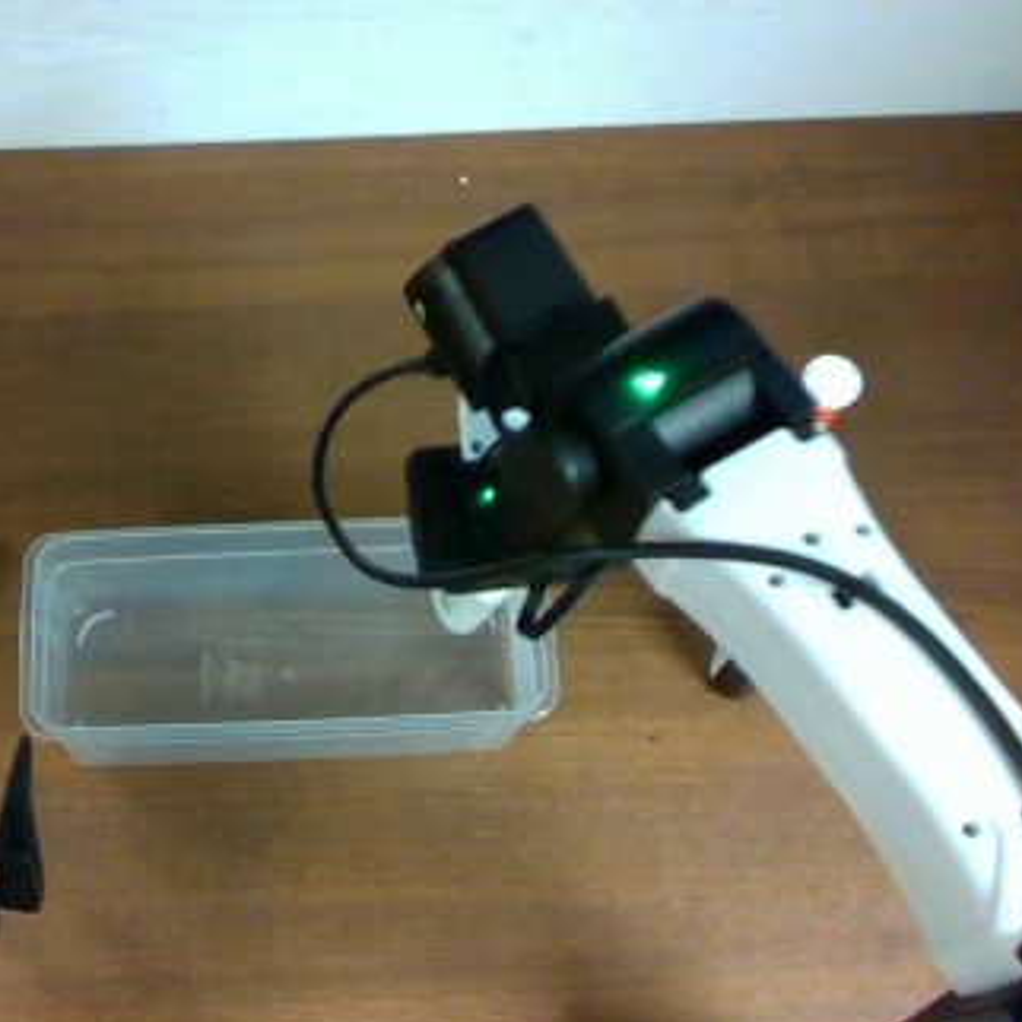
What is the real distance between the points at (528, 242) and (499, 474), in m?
0.102
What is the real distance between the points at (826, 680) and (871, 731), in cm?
2.0
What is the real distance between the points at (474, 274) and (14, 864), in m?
0.363
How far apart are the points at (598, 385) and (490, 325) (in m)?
0.085
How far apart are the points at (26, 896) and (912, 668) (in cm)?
45.5
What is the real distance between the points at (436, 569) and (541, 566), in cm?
4.9
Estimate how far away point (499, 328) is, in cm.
55.1
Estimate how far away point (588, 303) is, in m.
0.549
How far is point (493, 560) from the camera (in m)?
0.656
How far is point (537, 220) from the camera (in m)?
0.552
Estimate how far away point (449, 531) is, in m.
0.655
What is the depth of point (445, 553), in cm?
65.3
